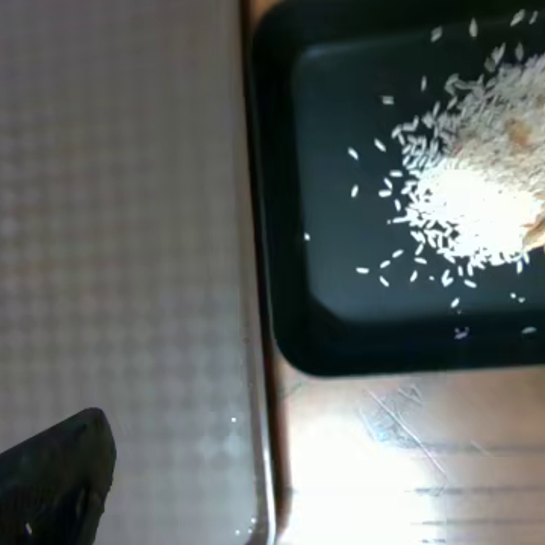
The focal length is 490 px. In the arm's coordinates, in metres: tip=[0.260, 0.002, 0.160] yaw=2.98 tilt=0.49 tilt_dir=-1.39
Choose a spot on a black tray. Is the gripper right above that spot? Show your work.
Black tray: at (344, 52)
Spot straight below the gripper: (402, 344)
Gap right in the image ≈ -0.031 m
Gap up in the image ≈ 0.159 m
Image right, in the arm's axes = (cos(yaw), sin(yaw)) = (cos(2.98), sin(2.98)) = (-0.987, 0.161)
Image up, in the arm's axes = (-sin(yaw), cos(yaw)) = (-0.161, -0.987)
Move = gap right × image right + gap up × image up = -0.031 × (-0.987, 0.161) + 0.159 × (-0.161, -0.987) = (0.005, -0.162) m
Target = tip + move = (0.260, 0.002) + (0.005, -0.162) = (0.265, -0.160) m
Distance to move = √(0.005² + (-0.162)²) = 0.162 m
Lined up (within 0.02 m)? 0.162 ≥ 0.02, so no
